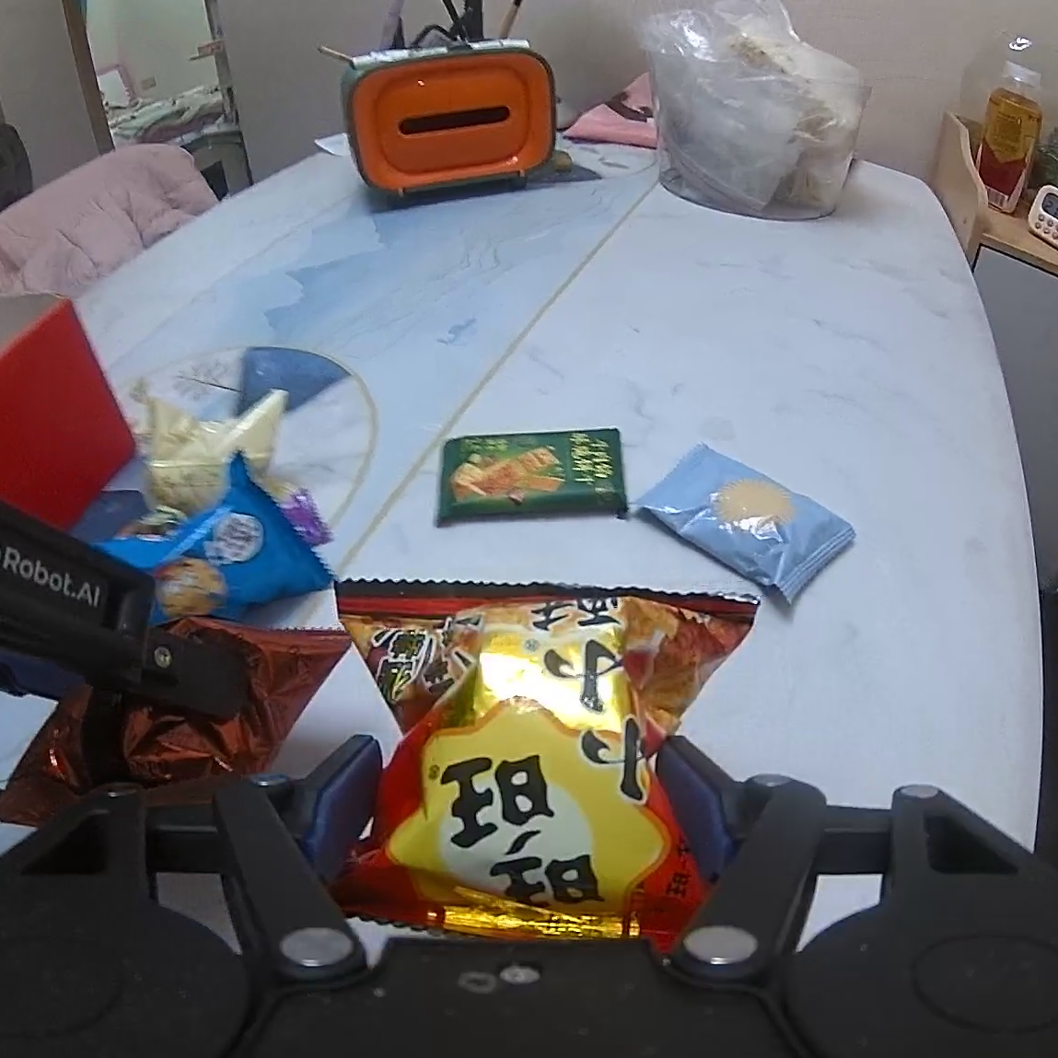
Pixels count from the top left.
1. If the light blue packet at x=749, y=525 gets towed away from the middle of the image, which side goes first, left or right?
right
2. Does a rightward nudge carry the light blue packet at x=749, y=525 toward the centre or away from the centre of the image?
away from the centre
